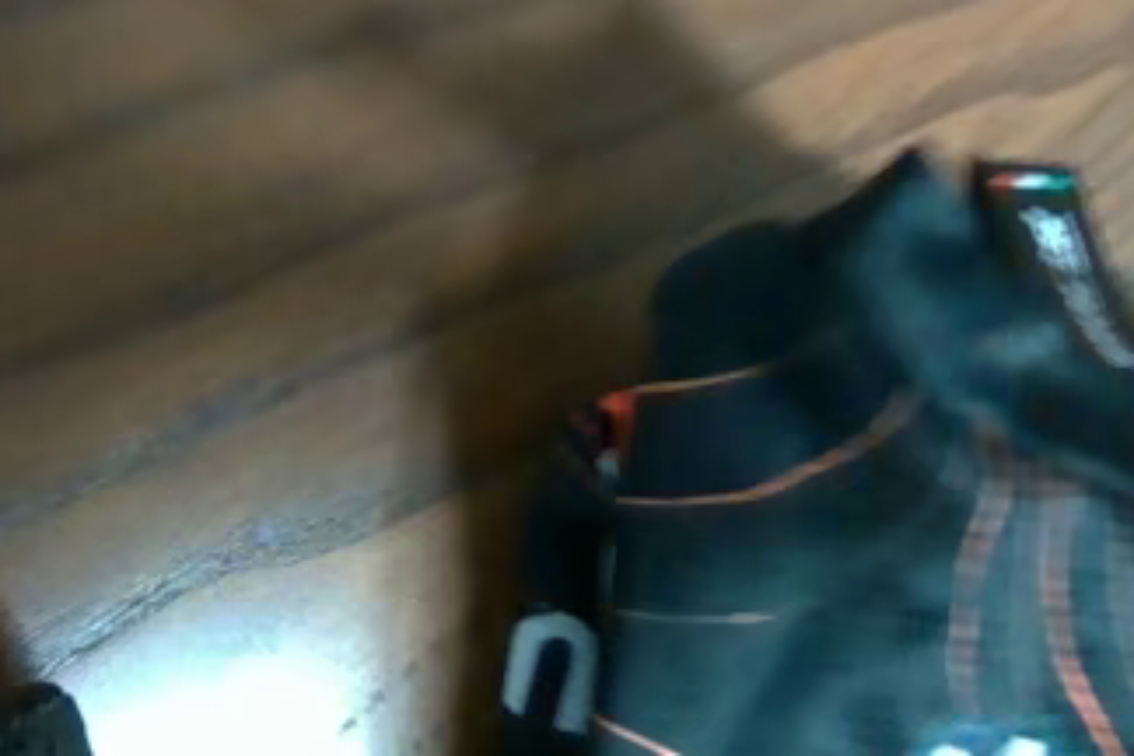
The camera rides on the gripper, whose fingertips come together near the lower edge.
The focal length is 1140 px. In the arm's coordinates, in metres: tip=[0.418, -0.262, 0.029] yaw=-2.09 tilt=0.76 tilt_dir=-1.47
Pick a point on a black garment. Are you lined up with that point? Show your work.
Black garment: pixel (932, 530)
Where the gripper would land if it went straight down: (417, 637)
Error right in the picture ≈ 0.041 m
Error up in the picture ≈ 0.013 m
Picture right, in the arm's axes = (cos(yaw), sin(yaw)) = (cos(-2.09), sin(-2.09)) = (-0.496, -0.868)
Picture up, in the arm's axes = (-sin(yaw), cos(yaw)) = (0.868, -0.496)
Move = error right × picture right + error up × picture up = 0.041 × (-0.496, -0.868) + 0.013 × (0.868, -0.496) = (-0.009, -0.042) m
Target = tip + move = (0.418, -0.262) + (-0.009, -0.042) = (0.409, -0.304) m
Length of the move = √((-0.009)² + (-0.042)²) = 0.043 m
Lined up (within 0.02 m)? 0.043 ≥ 0.02, so no
